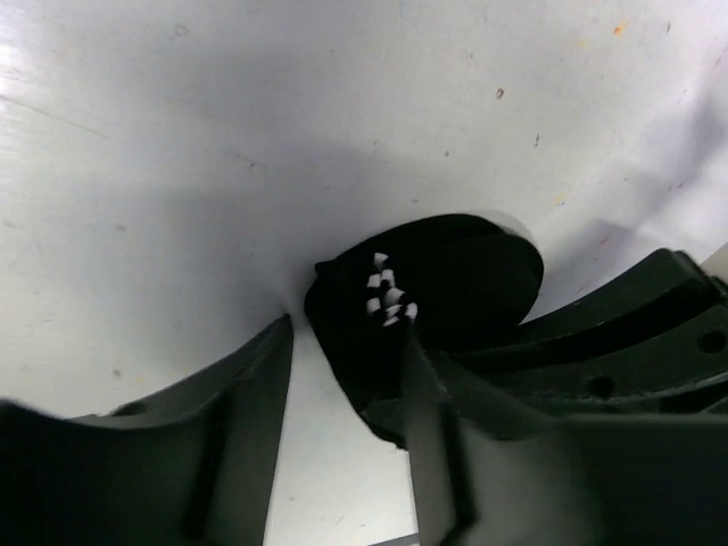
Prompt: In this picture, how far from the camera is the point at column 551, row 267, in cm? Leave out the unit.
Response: 20

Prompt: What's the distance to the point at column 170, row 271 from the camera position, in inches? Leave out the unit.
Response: 5

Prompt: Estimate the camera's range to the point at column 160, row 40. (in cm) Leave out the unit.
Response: 9

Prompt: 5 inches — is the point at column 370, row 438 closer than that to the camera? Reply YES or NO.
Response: NO

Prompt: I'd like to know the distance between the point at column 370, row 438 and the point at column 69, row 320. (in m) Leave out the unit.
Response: 0.15

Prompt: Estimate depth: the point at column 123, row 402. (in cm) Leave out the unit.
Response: 14

